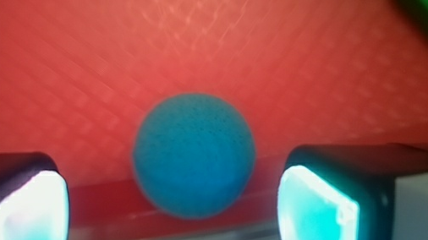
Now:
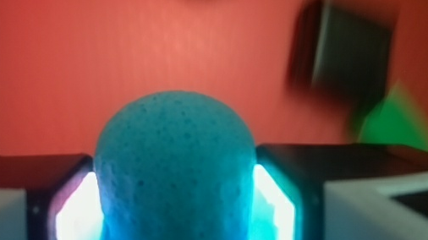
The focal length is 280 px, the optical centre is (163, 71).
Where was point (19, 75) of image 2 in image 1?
out of view
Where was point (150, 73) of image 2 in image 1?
out of view
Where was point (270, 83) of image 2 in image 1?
out of view
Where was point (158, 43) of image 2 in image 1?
out of view
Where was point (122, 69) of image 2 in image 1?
out of view
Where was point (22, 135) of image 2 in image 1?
out of view
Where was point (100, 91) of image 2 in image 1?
out of view
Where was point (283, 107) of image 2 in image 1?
out of view
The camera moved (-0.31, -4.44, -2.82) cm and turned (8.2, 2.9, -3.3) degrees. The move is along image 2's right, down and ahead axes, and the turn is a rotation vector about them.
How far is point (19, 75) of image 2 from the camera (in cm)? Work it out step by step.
Match in image 1: out of view, so can't triangulate
Estimated depth ~ 15.5 cm
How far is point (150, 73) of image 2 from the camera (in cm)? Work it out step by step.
Match in image 1: out of view, so can't triangulate
Estimated depth ~ 15.8 cm
